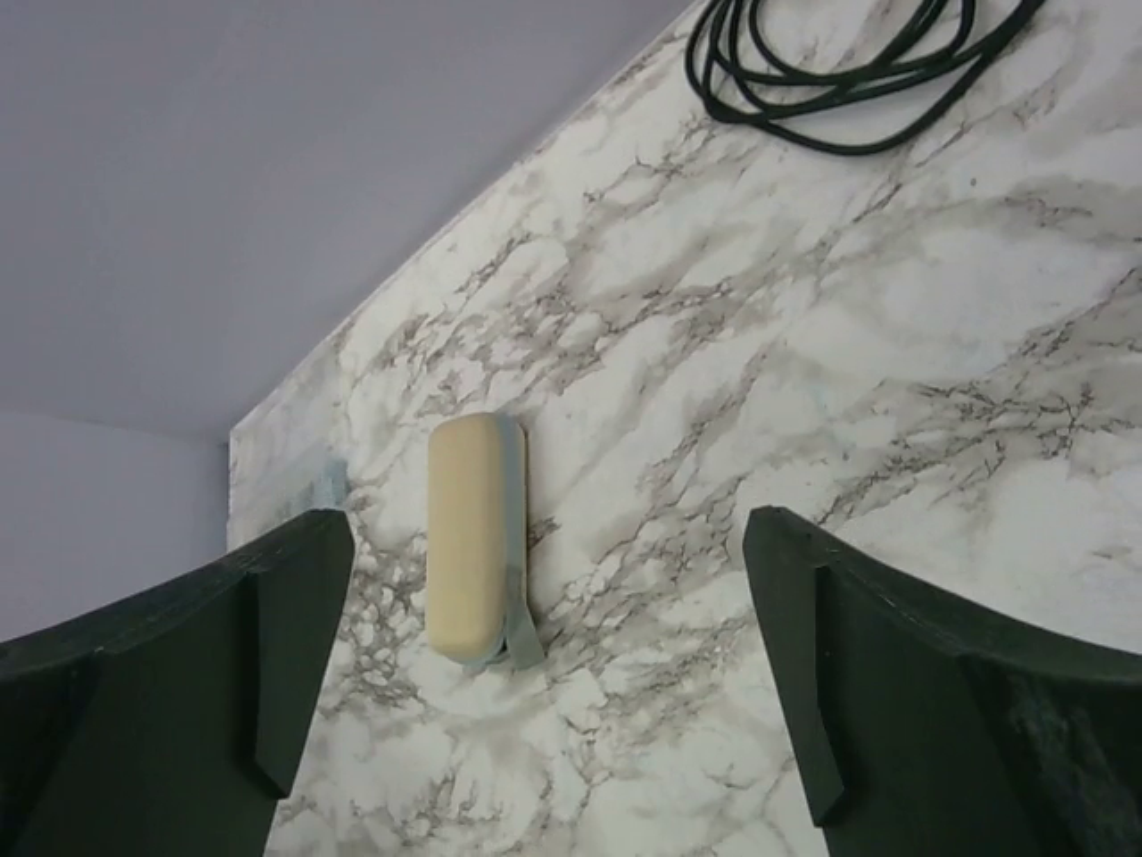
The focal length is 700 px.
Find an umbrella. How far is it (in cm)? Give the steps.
Location: (473, 532)
Opposite edges: (467, 417), (486, 665)
Apparent size = √((486 - 467)² + (665 - 417)²) = 249 px
True size ≈ 17.7 cm
Distance from the camera = focal length × true size / apparent size = 700 × 17.7 / 249 = 49.8 cm
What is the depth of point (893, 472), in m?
0.365
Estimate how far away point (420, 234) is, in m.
0.705
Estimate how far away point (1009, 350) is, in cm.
33.9
